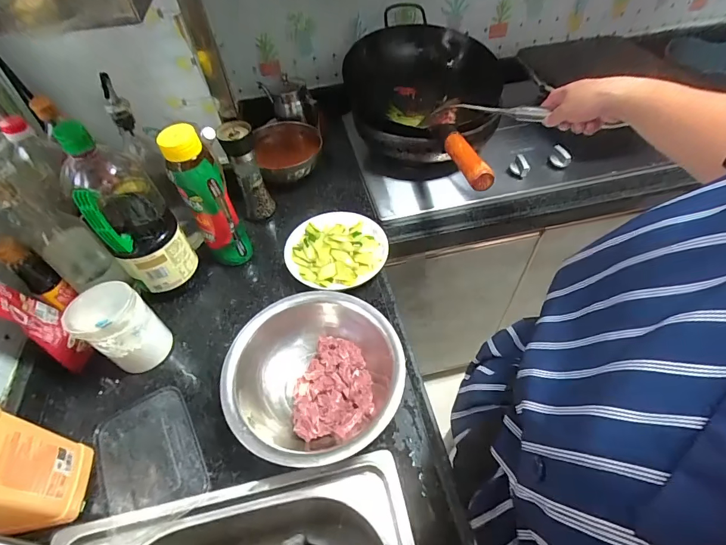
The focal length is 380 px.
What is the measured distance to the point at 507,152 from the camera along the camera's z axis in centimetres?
84.7

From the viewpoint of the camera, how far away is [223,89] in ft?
2.218

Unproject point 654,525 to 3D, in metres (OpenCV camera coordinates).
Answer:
(0.113, 0.097, 0.148)

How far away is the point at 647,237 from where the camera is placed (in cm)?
23.8

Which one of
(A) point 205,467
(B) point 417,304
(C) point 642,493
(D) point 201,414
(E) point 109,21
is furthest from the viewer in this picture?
(B) point 417,304

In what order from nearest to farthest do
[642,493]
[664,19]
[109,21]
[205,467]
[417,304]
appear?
[642,493] < [109,21] < [205,467] < [417,304] < [664,19]

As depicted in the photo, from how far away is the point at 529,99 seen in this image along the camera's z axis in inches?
40.61

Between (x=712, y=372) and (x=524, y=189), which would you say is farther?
(x=524, y=189)

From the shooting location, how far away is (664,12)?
3.474 feet

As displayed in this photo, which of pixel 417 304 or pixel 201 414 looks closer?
pixel 201 414

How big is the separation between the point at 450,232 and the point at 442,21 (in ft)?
2.132

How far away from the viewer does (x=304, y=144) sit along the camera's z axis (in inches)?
35.86

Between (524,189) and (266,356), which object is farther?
(524,189)

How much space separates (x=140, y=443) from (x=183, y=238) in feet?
0.994

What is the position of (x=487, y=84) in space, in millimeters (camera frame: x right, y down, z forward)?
(305, -461, 939)

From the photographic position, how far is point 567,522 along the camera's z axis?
18.2 centimetres

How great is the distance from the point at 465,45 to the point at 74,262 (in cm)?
81.6

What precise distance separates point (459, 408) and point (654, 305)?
0.223 metres

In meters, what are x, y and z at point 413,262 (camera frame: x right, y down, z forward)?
(0.107, -0.022, 0.801)

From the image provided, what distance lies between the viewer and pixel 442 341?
3.762 feet

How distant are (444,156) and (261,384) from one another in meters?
0.519

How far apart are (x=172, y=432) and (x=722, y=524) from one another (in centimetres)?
54.6

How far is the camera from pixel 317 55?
0.904 m
